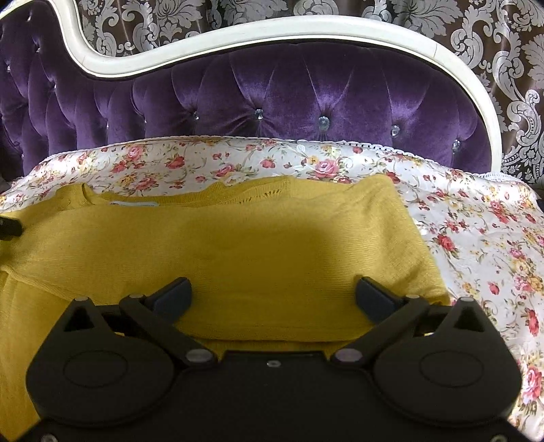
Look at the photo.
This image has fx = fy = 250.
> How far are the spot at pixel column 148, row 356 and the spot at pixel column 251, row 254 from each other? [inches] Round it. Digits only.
4
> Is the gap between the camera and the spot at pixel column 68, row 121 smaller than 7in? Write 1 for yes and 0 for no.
0
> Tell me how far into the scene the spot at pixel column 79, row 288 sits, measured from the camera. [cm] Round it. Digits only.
12
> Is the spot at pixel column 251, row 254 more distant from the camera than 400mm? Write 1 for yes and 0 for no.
0
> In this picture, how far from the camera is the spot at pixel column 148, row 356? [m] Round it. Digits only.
0.05
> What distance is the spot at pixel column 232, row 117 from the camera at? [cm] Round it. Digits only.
32
